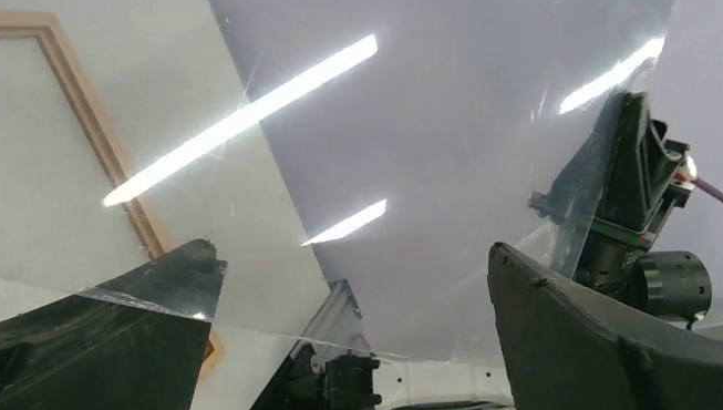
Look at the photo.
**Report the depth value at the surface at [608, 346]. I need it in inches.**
That's 2.8 inches.

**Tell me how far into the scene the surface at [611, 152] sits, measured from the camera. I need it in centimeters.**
28.7 centimeters from the camera.

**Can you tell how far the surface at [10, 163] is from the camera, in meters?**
That's 0.447 meters.

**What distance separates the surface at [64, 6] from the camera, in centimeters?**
54.8 centimeters, roughly.

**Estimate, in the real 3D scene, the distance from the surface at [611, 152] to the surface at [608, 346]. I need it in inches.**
9.8 inches

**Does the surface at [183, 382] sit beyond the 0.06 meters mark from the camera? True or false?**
true

